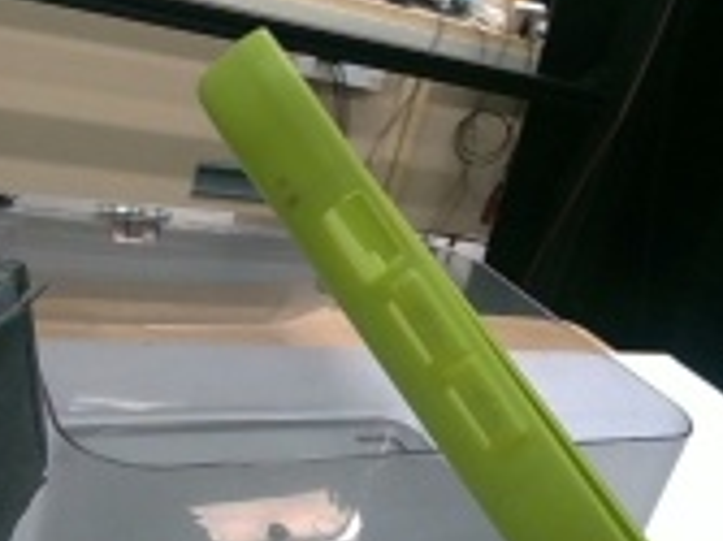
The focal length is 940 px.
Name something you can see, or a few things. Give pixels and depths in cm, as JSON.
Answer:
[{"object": "case", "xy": [422, 352], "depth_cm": 12.3}, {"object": "grey box", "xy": [313, 521], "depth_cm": 26.0}]

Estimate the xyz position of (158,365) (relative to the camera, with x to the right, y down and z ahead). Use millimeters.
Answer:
(-91, 42, 422)

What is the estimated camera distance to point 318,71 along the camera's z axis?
5.286 ft

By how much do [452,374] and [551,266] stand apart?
4.933 ft

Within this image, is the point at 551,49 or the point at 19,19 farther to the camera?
the point at 551,49

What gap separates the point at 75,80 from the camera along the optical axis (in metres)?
1.457

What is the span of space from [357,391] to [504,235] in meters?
1.167

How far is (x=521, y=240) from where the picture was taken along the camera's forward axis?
163.1 cm

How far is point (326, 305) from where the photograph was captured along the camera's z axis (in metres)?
0.447

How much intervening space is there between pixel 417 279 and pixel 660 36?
1.453 m

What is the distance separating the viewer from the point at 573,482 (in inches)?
4.77

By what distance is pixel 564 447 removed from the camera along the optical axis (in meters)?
0.123

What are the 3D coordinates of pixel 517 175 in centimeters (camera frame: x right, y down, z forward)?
(26.1, -16.1, 157.0)

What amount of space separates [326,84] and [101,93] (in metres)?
0.386

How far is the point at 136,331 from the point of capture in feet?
1.328

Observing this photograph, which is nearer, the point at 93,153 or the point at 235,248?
the point at 235,248

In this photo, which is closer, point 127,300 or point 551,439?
point 551,439

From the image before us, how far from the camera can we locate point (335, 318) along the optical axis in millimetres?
452
